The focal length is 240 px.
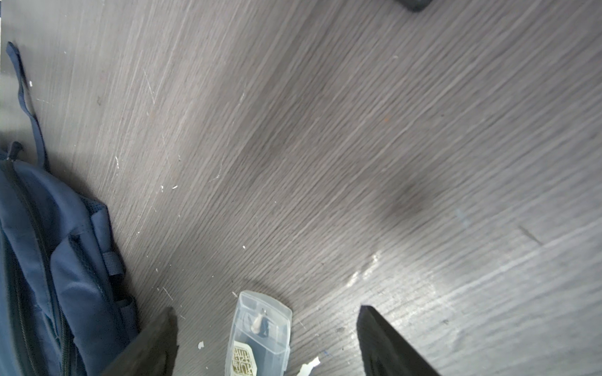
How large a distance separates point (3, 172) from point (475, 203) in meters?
0.422

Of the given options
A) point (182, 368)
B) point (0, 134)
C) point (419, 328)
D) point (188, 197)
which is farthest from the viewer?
point (0, 134)

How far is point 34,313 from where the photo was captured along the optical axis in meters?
0.218

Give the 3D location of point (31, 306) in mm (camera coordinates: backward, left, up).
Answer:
(-218, 280, -116)

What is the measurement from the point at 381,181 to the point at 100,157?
295 millimetres

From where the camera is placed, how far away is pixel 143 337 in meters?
0.071

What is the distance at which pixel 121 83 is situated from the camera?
204 mm

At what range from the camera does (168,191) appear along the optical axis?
0.205m

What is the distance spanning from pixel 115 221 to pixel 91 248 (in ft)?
0.115

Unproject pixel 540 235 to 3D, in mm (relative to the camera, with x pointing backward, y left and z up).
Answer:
(-107, -92, -17)

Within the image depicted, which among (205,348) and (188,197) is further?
(205,348)

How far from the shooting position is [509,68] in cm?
10.0

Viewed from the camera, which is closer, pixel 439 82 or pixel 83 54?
pixel 439 82

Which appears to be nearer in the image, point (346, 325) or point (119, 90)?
point (346, 325)

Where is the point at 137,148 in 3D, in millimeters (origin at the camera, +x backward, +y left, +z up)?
(-212, 158, 35)

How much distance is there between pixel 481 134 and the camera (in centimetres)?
10.7

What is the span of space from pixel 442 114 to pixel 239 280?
0.167 meters

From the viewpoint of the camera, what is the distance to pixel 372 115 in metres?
0.122

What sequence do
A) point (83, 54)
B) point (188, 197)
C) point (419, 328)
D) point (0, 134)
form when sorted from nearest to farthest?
point (419, 328) < point (188, 197) < point (83, 54) < point (0, 134)

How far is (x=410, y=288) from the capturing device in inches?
5.22

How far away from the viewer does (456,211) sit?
11.7 cm

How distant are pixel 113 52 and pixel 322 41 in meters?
0.205
